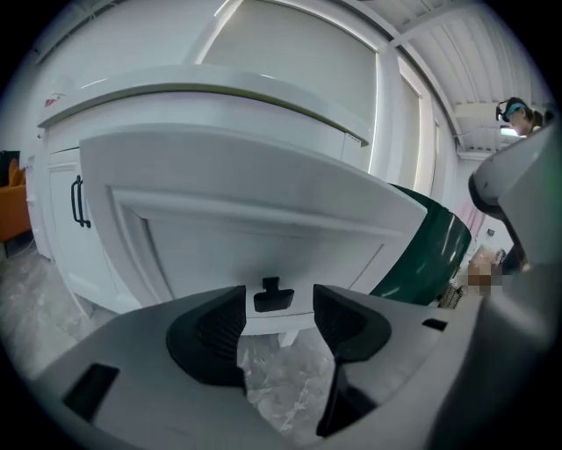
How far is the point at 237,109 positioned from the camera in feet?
0.576

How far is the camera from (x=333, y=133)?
22.9 centimetres

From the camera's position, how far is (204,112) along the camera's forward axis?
0.162m

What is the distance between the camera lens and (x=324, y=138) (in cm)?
22.9

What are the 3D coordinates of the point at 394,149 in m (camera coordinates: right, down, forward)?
(0.975, -0.633, 0.834)

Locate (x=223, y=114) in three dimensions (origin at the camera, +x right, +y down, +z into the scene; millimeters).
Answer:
(-95, -181, 173)

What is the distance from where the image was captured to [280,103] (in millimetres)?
186

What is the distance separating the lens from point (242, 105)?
175 millimetres

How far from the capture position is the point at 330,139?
23.3cm

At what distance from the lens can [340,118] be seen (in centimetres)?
21.6

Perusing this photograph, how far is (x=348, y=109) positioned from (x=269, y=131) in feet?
3.618

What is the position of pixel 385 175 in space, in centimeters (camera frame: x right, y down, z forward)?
(86.1, -40.1, 89.0)

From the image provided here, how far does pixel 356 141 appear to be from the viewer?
0.247 metres
